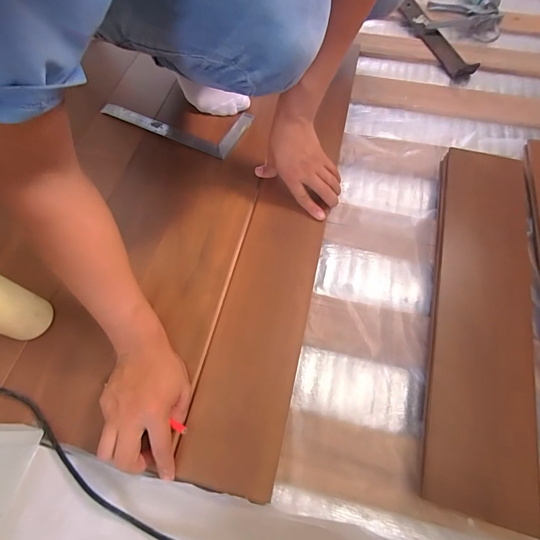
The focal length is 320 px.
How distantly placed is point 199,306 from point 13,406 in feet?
0.871

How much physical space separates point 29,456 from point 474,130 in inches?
35.33

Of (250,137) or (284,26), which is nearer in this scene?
(284,26)

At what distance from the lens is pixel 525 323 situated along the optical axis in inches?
17.05

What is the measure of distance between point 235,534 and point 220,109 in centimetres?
67.5

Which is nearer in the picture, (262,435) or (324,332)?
(262,435)

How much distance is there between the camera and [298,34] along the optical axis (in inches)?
12.52

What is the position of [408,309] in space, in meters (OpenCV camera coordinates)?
(0.209, 0.060, 0.480)

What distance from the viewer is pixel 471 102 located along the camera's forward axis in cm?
67.4

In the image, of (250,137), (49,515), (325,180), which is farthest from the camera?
(250,137)

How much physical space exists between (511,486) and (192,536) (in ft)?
1.162

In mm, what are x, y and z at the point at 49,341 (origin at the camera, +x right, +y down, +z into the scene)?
(-311, 101, 450)

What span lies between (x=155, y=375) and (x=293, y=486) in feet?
0.702

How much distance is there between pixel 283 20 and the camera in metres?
0.309

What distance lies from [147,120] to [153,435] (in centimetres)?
56.5

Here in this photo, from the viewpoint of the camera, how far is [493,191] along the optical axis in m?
0.544

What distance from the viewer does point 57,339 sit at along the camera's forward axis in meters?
0.452

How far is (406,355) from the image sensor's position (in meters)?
0.449

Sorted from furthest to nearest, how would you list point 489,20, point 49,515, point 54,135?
point 489,20 > point 49,515 > point 54,135

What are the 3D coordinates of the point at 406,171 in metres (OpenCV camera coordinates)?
(0.252, -0.181, 0.588)

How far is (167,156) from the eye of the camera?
607mm

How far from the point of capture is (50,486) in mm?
369

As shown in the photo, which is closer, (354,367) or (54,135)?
(54,135)
